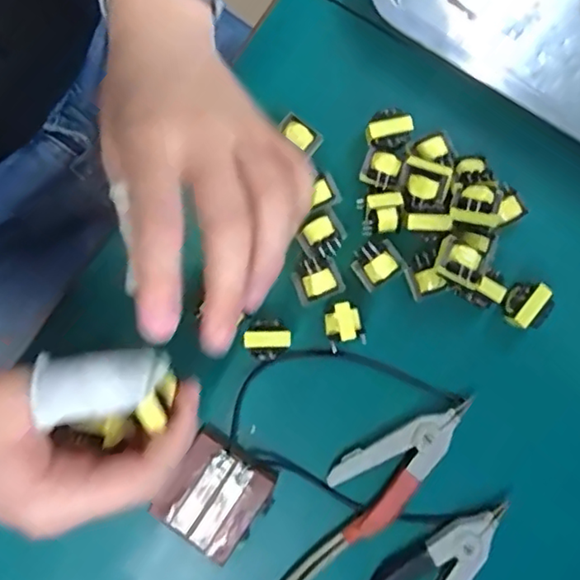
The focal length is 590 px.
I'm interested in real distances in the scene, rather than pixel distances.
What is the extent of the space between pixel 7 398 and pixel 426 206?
220 mm

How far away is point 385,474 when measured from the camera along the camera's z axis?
33.0cm

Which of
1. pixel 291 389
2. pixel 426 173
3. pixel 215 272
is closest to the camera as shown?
pixel 215 272

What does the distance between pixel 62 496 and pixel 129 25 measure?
0.209 m

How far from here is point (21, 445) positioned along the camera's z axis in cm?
25.7

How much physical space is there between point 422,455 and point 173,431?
13.4 cm

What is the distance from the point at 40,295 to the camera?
464 millimetres

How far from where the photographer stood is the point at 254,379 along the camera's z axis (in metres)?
0.338

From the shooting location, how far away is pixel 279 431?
343 millimetres

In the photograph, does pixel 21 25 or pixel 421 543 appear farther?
pixel 21 25

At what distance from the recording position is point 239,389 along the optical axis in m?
0.337

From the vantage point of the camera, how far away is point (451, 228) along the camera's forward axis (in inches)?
12.64

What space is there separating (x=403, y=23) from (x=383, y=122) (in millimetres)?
58

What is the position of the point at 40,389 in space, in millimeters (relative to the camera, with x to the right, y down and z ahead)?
(-98, 37, 247)

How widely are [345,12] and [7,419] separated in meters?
0.283

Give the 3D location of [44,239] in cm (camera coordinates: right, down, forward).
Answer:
(-18.9, -4.1, 46.6)

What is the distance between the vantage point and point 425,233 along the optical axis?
0.324m

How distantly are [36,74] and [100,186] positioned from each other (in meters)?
0.097

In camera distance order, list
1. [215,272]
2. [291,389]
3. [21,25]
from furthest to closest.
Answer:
1. [21,25]
2. [291,389]
3. [215,272]

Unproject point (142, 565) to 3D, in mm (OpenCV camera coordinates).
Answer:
(-79, 145, 349)

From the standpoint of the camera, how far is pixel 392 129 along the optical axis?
325mm

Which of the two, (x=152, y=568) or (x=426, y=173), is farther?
(x=152, y=568)
